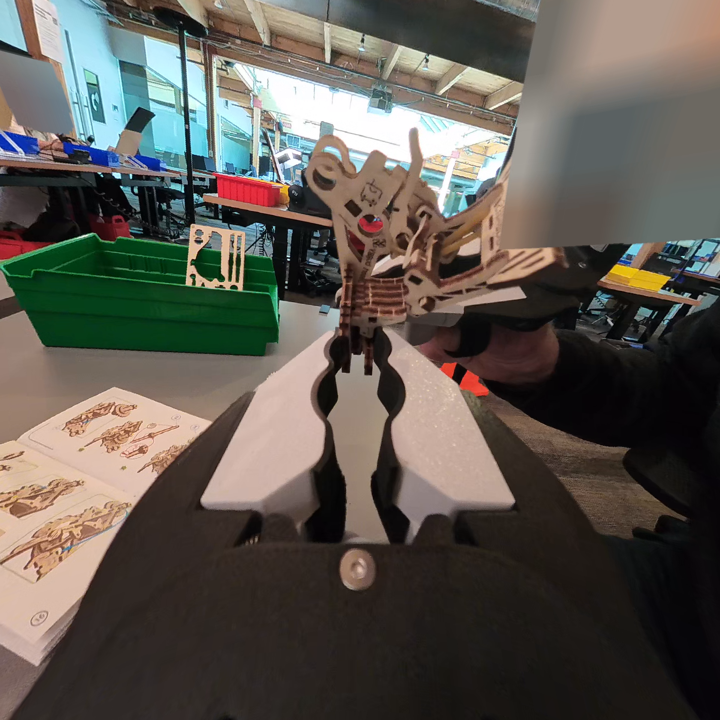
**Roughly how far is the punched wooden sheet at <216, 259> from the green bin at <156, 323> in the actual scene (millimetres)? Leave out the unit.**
209

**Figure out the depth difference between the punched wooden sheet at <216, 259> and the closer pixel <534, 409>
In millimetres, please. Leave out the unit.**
243

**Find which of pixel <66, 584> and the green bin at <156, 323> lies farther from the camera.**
green bin at <156, 323>

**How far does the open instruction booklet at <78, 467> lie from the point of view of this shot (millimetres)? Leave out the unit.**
244

